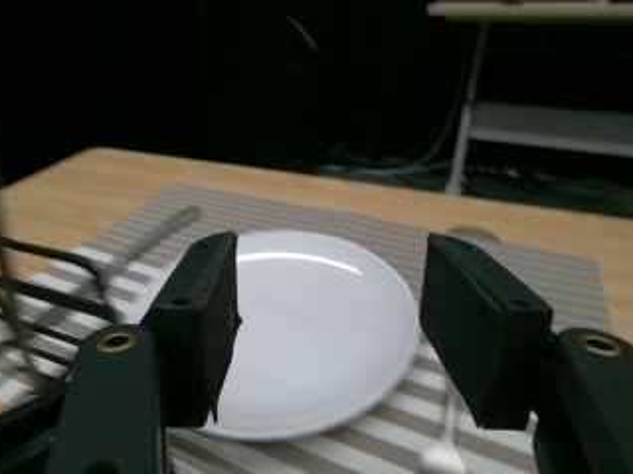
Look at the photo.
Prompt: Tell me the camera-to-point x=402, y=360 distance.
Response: 26.1 cm from the camera.

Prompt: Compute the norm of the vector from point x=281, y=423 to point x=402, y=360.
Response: Roughly 8.1 cm in a straight line.

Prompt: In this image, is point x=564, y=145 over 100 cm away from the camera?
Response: yes

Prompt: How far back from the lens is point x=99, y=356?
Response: It's about 6.0 cm away.

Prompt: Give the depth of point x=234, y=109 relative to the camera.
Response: I'd say 147.3 cm.

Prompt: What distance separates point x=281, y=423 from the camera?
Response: Maybe 23.1 cm.

